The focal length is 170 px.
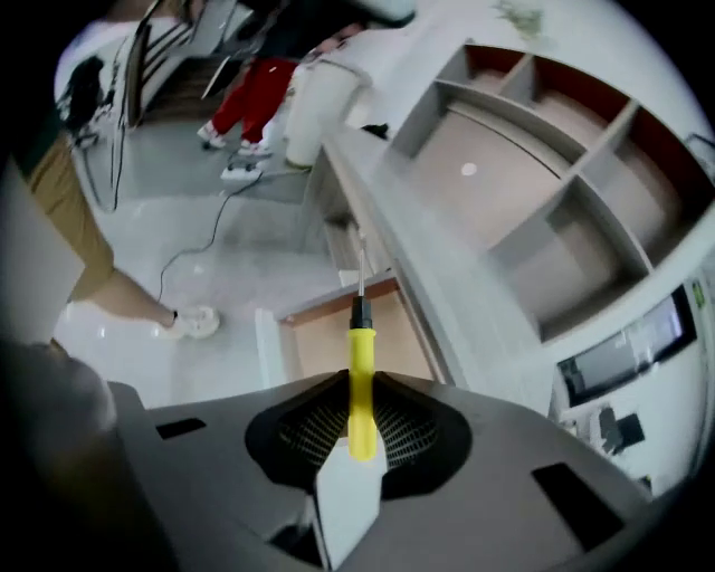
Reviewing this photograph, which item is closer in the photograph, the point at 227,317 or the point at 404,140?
the point at 227,317

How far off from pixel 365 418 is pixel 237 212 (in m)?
0.773

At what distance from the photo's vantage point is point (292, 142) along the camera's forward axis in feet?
2.121

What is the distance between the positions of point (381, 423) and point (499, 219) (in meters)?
0.640

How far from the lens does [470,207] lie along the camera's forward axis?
0.518 meters

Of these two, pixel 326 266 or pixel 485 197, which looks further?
pixel 326 266

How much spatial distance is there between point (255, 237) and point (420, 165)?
2.727ft

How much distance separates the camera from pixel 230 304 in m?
0.520

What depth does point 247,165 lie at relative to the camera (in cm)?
58.8

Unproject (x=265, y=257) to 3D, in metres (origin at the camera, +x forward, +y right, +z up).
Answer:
(0.665, -0.409, 0.122)

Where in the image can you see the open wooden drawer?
[327, 340]

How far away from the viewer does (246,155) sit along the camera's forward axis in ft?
2.051

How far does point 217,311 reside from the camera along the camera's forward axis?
18.65 inches

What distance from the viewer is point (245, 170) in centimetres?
57.0

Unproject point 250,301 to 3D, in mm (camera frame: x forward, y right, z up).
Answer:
(561, -406, -56)

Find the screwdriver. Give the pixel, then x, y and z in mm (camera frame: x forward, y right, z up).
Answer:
(360, 350), at (106, 0, -42)

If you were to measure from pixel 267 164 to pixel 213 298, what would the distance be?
664 millimetres

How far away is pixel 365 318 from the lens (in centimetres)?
11.3
